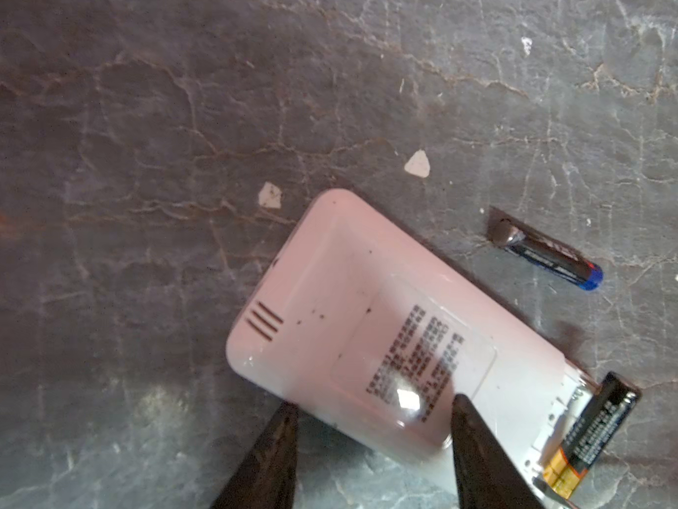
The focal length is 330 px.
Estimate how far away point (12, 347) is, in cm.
8.4
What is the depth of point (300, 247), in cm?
8.8
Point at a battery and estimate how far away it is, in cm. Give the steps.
Location: (616, 397)
Edge pixels: (552, 488), (627, 381)
Apparent size = sqrt((627 - 552)^2 + (488 - 381)^2) = 131 px
Actual size: about 4.4 cm
Distance from the camera = focal length * actual size / apparent size = 330 * 4.4 / 131 = 11.1 cm
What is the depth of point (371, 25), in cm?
10.7
